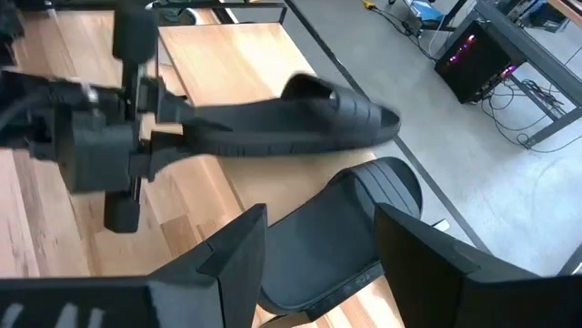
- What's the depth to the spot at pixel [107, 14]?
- 590 millimeters, roughly.
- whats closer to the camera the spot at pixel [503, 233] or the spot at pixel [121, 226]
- Going with the spot at pixel [121, 226].
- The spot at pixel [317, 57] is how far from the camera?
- Roughly 2222 millimeters.
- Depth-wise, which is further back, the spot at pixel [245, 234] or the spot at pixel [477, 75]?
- The spot at pixel [477, 75] is more distant.
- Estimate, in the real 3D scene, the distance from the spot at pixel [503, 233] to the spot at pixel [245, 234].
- Around 2335 millimeters, point to point.
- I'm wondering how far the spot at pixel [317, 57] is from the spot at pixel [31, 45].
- Looks like 1930 millimeters.
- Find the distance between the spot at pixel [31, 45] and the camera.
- Maybe 494 millimeters.
